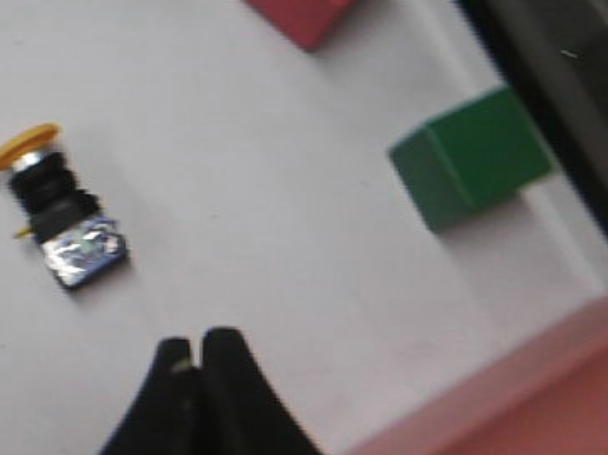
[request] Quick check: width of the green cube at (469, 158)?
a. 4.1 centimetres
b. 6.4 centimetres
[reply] b
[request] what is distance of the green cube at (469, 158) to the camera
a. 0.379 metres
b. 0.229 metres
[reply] a
